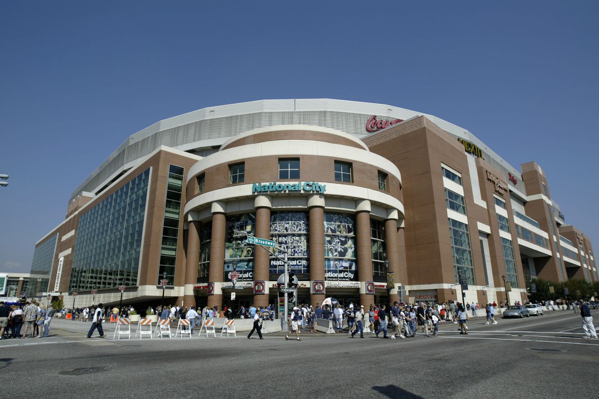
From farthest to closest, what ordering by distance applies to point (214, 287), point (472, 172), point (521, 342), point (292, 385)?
point (472, 172), point (214, 287), point (521, 342), point (292, 385)

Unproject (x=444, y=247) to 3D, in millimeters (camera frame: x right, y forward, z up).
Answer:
(17583, 45938, -5889)

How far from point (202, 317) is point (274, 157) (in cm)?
1814

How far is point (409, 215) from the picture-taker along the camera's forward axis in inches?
1933

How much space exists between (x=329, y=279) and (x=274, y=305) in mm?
6755

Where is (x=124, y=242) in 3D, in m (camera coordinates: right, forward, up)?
(-24.90, 53.69, -6.10)

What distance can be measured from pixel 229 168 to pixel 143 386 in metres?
37.1

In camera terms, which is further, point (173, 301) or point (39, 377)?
point (173, 301)

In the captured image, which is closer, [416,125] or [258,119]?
[416,125]

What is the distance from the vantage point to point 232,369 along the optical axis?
10125 mm

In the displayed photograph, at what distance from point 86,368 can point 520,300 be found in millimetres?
71786

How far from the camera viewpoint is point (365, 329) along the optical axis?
1129 inches

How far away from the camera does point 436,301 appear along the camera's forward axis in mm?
43812

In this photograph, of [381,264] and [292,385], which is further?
[381,264]

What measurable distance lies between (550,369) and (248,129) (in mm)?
64346

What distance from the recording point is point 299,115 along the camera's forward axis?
70.9 metres

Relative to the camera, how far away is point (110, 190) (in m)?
64.5

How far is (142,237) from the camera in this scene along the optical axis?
1913 inches

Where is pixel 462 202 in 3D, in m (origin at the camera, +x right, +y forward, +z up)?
(23.77, 55.12, -0.47)

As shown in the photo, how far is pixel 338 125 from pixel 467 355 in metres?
60.1

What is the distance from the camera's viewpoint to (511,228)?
69812 mm

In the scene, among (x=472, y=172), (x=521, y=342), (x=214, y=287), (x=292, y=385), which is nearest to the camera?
(x=292, y=385)

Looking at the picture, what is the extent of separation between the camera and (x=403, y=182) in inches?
2012
